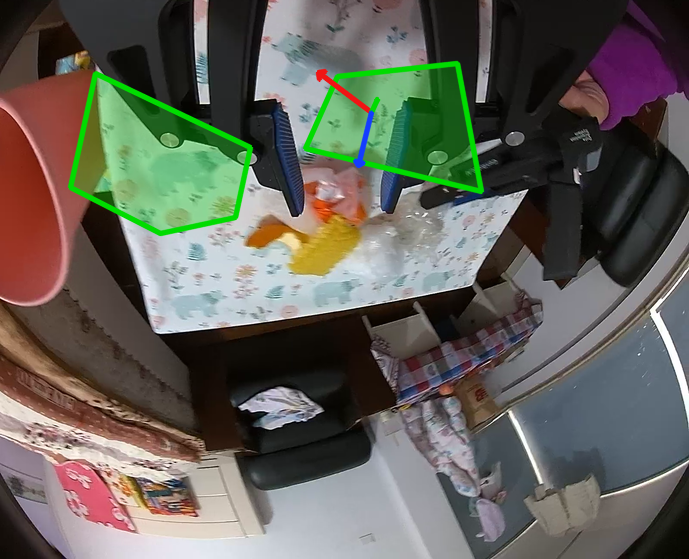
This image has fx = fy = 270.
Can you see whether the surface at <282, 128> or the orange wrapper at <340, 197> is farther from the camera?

The orange wrapper at <340, 197>.

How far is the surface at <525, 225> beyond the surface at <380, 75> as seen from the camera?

75.1 cm.

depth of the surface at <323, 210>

19.2 cm.

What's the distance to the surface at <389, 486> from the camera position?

136.0 cm.

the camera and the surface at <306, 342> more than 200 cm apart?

No.

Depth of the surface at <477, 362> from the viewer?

131.8 cm.

